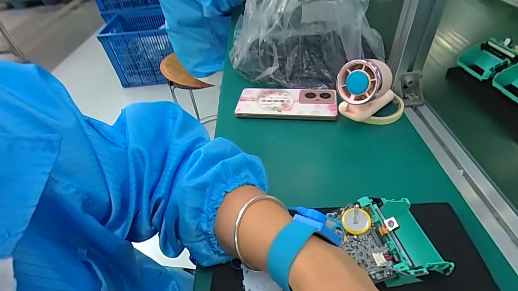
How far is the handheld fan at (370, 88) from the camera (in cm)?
38.2
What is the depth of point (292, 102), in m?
0.45
